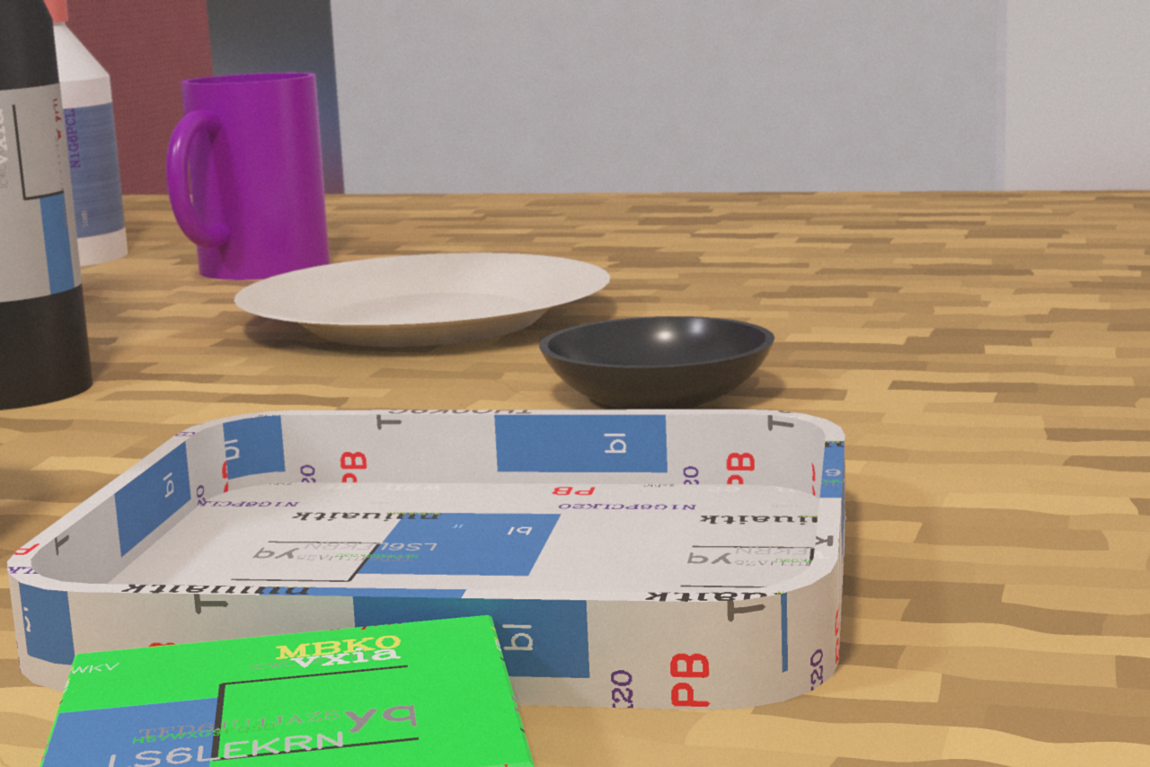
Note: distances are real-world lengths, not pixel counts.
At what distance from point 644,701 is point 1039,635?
0.315 ft

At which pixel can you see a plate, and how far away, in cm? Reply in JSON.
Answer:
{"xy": [422, 296], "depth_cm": 81.8}

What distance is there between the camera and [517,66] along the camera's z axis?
6.277 ft

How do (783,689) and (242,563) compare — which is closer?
(783,689)

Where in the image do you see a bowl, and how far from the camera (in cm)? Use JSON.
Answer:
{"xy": [657, 349], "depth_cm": 66.4}

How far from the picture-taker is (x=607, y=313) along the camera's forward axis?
783 millimetres

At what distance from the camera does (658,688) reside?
1.246 feet

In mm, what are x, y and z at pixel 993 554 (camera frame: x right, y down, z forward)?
(107, 44, 464)

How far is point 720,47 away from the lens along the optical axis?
185.0cm

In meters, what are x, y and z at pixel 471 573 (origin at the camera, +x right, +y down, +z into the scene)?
(-0.026, 0.048, 0.459)

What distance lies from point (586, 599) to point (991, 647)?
96 millimetres

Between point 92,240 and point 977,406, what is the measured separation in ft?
1.774

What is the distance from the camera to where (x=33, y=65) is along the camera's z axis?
2.123 ft

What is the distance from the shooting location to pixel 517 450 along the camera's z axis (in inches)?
20.89

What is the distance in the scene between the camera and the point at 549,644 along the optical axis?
38.1 centimetres

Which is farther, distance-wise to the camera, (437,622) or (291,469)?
(291,469)

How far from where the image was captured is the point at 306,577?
46.2 cm

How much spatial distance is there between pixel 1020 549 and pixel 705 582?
8.6cm

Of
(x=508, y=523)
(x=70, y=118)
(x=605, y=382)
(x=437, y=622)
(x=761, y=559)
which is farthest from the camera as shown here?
(x=70, y=118)
